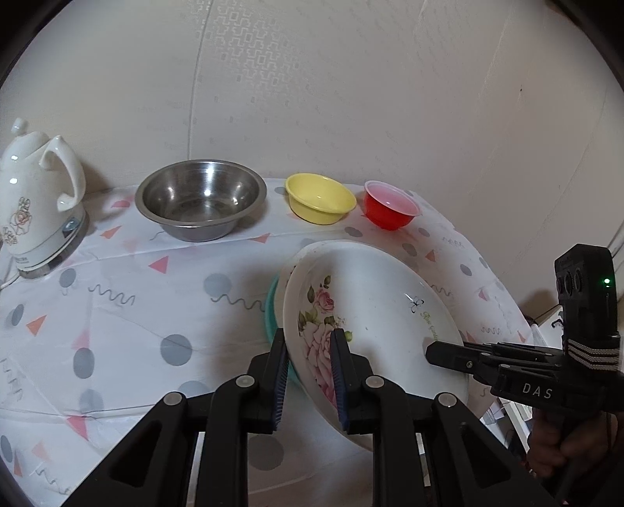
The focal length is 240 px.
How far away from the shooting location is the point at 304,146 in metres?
0.433

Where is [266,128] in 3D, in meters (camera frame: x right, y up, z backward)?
(-0.076, 0.258, -0.372)

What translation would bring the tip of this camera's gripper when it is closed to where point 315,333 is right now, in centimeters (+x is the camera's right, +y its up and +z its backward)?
(0.4, -0.2, -0.9)

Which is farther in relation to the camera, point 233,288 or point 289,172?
point 289,172

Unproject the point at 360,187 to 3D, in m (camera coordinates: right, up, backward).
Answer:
(0.116, 0.192, -0.513)

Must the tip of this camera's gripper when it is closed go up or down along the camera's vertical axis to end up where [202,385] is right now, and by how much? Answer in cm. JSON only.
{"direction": "down", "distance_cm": 6.1}

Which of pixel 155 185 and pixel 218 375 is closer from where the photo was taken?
pixel 218 375

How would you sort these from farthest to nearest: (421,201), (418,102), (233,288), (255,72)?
(421,201) > (418,102) > (255,72) > (233,288)

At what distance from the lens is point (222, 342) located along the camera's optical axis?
204 mm

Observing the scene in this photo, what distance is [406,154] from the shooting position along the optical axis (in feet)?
1.851

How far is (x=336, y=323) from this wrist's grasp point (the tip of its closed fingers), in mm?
31

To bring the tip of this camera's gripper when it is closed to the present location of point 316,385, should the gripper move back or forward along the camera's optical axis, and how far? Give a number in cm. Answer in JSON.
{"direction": "back", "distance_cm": 3.2}

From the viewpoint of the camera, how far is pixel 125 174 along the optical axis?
0.970 feet

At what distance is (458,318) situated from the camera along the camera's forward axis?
31.4cm

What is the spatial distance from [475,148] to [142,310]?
1.064 meters

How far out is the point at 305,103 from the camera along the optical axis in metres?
0.361

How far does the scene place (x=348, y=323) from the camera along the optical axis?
0.162 m

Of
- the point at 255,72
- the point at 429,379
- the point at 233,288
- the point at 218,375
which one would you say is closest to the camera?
the point at 429,379

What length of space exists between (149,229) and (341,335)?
291 millimetres

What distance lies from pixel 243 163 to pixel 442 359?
431 mm

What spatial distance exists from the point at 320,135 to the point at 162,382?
480mm

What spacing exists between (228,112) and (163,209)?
7.60 inches

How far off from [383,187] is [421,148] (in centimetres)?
28.6

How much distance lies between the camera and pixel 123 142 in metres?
0.255

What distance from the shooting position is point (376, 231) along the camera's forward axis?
401mm

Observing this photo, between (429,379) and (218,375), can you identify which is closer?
(429,379)

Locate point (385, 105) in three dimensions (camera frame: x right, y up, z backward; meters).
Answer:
(0.171, 0.372, -0.421)
